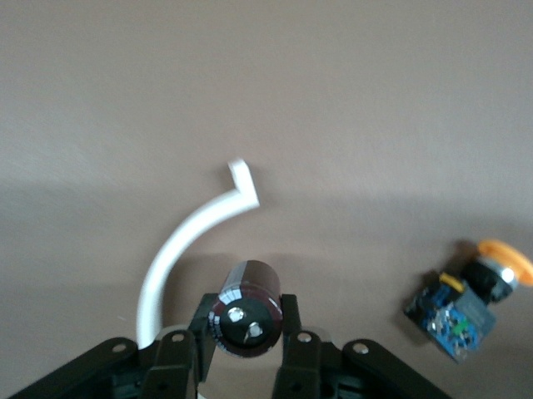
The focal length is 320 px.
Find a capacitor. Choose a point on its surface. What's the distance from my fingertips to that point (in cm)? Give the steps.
Where the fingertips would meet: pixel (248, 324), depth ≈ 16.4 cm
Capacitor: pixel (247, 306), depth ≈ 13.0 cm
Ahead = object depth − fingertip depth = 13.0 − 16.4 = -3.4 cm
Right of the fingertips ≈ 0.2 cm
Down from the fingertips ≈ -2.1 cm
Total distance = √(ahead² + right² + down²) = √((-3.4)² + 0.2² + (-2.1)²) = 4.0 cm
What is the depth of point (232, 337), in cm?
13.2
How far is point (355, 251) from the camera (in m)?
0.221
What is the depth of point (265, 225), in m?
0.211
